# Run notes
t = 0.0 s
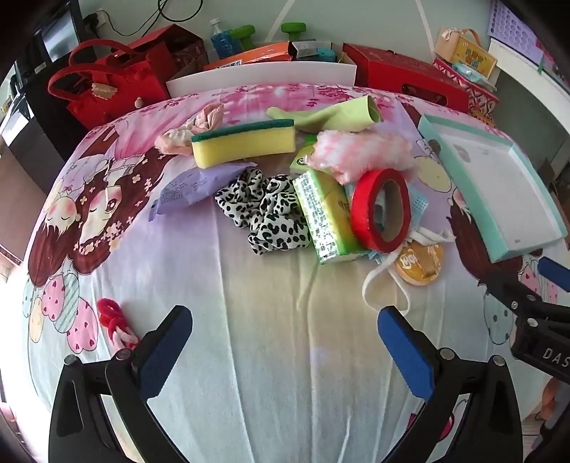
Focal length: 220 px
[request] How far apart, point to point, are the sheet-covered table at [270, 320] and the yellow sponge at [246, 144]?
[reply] 14.5 cm
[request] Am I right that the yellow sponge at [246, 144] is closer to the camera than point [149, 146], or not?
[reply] Yep
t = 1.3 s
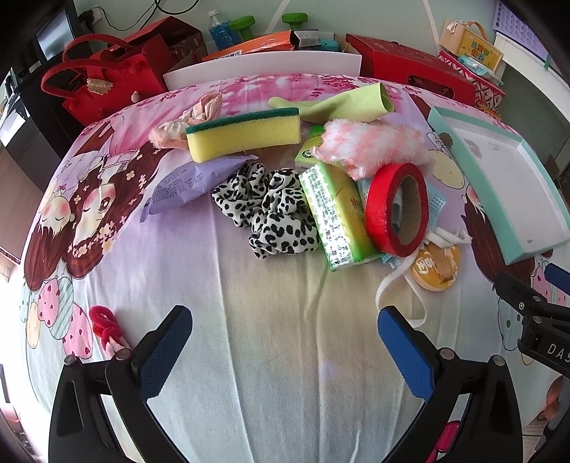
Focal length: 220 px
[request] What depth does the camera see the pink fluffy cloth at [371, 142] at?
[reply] 11.0 cm
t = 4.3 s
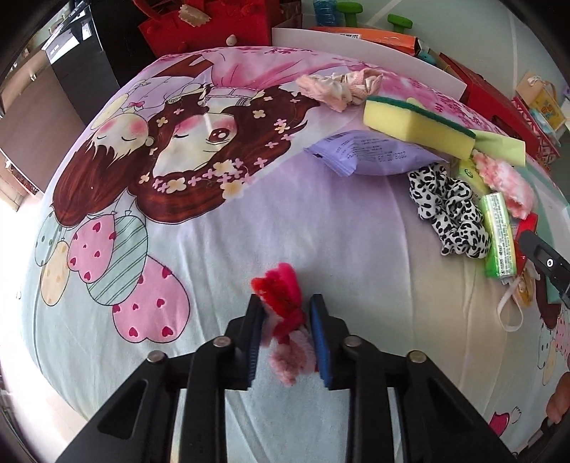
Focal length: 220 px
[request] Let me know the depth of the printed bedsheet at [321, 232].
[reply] 13.9 cm
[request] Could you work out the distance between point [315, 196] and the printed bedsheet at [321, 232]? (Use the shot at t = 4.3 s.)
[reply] 2.7 cm
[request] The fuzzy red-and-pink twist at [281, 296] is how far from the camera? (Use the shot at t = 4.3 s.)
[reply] 11.1 cm
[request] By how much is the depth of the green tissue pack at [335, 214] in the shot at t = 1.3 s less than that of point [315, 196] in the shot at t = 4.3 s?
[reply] 2.9 cm
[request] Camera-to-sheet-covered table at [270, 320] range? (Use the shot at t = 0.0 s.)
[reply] 14.8 cm
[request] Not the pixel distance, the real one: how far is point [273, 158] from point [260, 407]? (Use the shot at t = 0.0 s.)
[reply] 21.9 cm
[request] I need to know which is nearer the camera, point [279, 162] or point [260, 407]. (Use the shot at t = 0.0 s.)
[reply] Point [260, 407]
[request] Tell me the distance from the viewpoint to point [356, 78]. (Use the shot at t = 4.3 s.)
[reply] 17.5 cm
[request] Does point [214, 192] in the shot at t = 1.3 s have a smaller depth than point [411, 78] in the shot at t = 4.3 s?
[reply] Yep
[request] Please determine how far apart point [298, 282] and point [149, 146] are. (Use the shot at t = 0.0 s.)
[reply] 29.2 cm
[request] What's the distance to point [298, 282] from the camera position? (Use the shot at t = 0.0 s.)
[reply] 16.0 cm
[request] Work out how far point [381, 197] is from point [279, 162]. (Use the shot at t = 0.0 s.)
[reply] 11.3 cm
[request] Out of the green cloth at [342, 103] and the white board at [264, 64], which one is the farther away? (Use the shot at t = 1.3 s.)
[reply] The white board
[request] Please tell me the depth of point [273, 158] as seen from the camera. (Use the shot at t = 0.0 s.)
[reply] 21.1 cm
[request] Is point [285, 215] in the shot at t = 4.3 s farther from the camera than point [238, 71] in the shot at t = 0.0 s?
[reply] Nope
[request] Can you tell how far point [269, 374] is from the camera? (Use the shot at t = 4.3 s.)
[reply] 10.9 cm
